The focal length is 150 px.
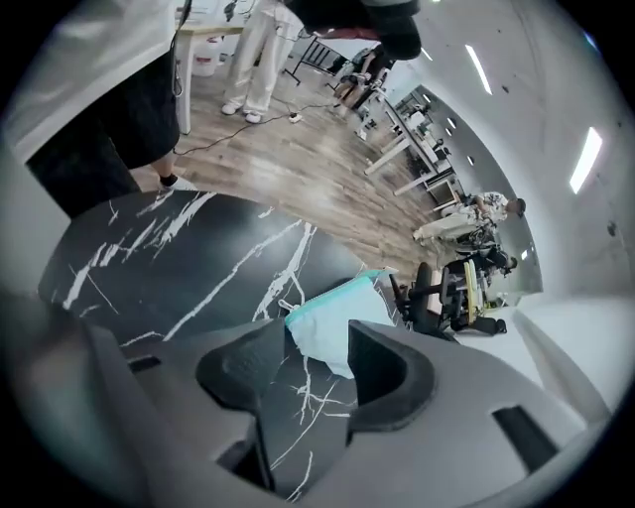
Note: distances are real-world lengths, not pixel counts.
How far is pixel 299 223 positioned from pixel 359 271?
132 millimetres

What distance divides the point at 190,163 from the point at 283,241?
111.1 centimetres

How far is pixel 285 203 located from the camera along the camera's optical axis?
3.453ft

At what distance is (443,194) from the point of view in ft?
11.90

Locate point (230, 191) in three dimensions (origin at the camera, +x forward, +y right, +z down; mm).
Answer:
(854, -555, -370)

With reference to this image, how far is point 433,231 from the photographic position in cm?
192.6

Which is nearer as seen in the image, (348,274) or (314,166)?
(348,274)

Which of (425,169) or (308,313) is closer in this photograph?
(308,313)

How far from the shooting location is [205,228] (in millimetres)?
146

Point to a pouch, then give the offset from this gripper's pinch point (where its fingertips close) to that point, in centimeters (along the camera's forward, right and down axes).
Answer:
(342, 303), offset (6.0, 3.7, 1.0)

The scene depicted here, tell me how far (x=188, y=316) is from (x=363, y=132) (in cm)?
318.4

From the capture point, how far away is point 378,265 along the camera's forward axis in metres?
1.45

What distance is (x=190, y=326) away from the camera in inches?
4.44

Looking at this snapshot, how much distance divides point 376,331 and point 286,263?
140 millimetres

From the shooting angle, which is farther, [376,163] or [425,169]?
[425,169]

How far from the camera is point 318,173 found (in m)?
1.33

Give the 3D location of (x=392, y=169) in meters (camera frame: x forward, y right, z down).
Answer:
(2.483, 1.446, -1.532)

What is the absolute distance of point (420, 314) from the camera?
915mm
